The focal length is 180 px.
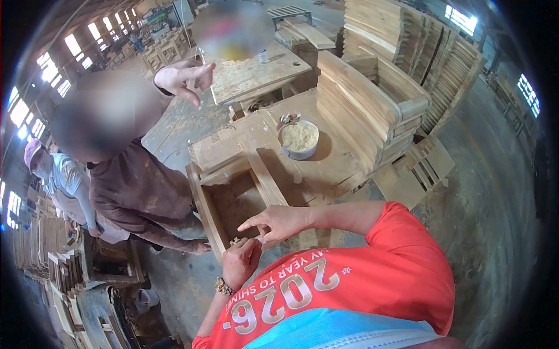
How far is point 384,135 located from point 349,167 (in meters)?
0.26

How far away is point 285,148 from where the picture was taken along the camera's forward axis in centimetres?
76.1

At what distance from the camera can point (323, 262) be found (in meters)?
0.27

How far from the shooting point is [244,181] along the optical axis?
0.79 metres

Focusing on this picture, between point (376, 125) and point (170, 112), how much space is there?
8.394 ft

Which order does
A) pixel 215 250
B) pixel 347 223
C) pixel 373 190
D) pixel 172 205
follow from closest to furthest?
pixel 347 223 → pixel 215 250 → pixel 172 205 → pixel 373 190

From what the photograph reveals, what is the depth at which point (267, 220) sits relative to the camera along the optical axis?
35.3 centimetres

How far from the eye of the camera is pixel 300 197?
734 mm

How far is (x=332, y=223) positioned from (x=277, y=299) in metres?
0.18

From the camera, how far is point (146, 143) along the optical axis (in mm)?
1951

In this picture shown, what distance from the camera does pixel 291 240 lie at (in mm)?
1343

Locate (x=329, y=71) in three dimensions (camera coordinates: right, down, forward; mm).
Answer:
(240, -452, 648)

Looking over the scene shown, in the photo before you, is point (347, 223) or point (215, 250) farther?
point (215, 250)

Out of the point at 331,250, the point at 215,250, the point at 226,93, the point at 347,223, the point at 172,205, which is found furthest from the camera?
the point at 226,93

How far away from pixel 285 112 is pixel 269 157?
0.31m

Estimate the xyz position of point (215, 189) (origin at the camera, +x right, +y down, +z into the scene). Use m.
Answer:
(-0.255, 0.059, 0.749)

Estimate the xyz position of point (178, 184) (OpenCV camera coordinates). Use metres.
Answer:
(-0.418, 0.038, 0.710)

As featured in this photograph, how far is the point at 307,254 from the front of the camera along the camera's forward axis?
0.31 m

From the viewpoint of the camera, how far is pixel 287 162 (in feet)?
2.66

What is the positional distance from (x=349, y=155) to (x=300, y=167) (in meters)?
0.25

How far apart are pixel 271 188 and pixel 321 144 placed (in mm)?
357

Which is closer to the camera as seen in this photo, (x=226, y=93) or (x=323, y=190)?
(x=323, y=190)

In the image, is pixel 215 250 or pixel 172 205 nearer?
pixel 215 250
